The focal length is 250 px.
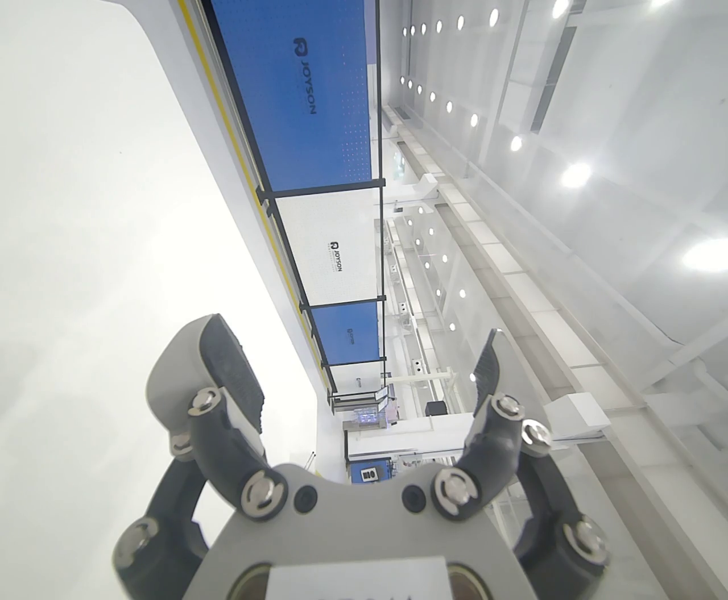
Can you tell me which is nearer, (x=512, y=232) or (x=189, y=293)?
(x=189, y=293)

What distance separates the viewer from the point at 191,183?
0.308 metres

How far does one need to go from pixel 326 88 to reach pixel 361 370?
264.4 cm

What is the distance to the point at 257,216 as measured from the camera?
6.443 ft

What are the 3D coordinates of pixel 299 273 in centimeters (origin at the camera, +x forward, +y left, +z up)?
(226.6, 51.0, 28.3)

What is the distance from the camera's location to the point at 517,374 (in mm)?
92

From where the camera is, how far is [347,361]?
2.948 meters

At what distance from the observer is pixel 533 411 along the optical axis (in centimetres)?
8.3

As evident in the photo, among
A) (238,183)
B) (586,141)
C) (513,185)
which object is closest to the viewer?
(238,183)

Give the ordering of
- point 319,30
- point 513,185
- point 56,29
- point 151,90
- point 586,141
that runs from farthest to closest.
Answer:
1. point 513,185
2. point 586,141
3. point 319,30
4. point 151,90
5. point 56,29

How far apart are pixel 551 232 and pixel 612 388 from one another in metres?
2.005

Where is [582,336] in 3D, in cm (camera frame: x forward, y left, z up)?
(303.8, -271.5, -37.5)

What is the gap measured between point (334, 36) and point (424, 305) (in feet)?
15.485

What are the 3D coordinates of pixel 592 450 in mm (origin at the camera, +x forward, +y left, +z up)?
(2718, -2540, -1562)

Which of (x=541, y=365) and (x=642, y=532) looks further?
(x=541, y=365)

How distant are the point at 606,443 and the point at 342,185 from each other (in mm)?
3583

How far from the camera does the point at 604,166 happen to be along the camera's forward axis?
2648 millimetres

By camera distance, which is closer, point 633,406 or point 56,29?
point 56,29

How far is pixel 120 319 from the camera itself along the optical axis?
20.7 cm

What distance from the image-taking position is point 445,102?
5258 millimetres

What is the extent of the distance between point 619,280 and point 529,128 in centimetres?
234.1

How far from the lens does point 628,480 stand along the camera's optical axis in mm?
2423

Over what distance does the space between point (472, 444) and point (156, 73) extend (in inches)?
16.67
